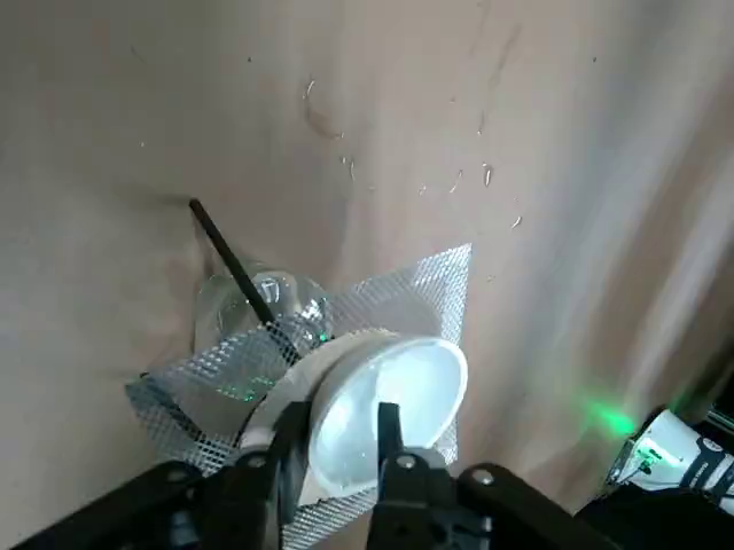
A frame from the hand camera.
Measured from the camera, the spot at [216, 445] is 15 cm away.
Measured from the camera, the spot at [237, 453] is 11 cm away.
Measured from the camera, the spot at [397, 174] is 30 cm away.
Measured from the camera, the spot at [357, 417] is 16 cm away.
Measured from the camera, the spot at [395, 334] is 16 cm away.
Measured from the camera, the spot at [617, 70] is 40 cm away.
